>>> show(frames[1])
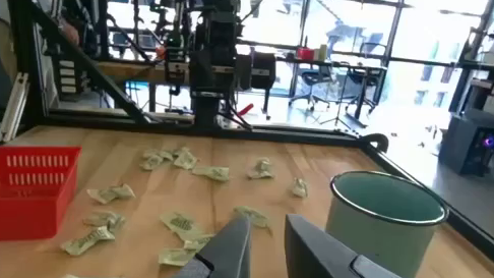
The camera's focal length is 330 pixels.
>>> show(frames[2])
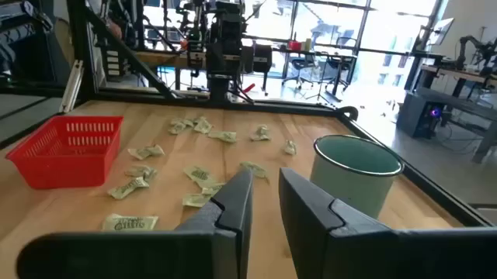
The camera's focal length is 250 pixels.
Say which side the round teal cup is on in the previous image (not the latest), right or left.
right
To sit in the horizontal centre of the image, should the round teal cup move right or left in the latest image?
left
